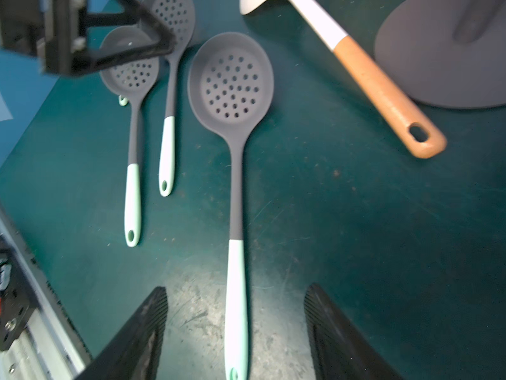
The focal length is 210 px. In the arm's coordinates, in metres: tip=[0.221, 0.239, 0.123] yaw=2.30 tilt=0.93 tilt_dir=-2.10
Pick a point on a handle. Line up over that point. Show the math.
Handle: pixel (132, 187)
Where the gripper would land: (278, 288)
Gap right in the picture ≈ -0.183 m
Gap up in the picture ≈ 0.110 m
Picture right, in the arm's axes = (cos(yaw), sin(yaw)) = (cos(2.30), sin(2.30)) = (-0.666, 0.746)
Picture up, in the arm's axes = (-sin(yaw), cos(yaw)) = (-0.746, -0.666)
Move = gap right × picture right + gap up × picture up = -0.183 × (-0.666, 0.746) + 0.110 × (-0.746, -0.666) = (0.040, -0.210) m
New position = tip + move = (0.221, 0.239) + (0.040, -0.210) = (0.261, 0.029) m
Distance to move = √(0.040² + (-0.210)²) = 0.214 m
Lined up to begin with (within 0.02 m)? 0.214 ≥ 0.02, so no
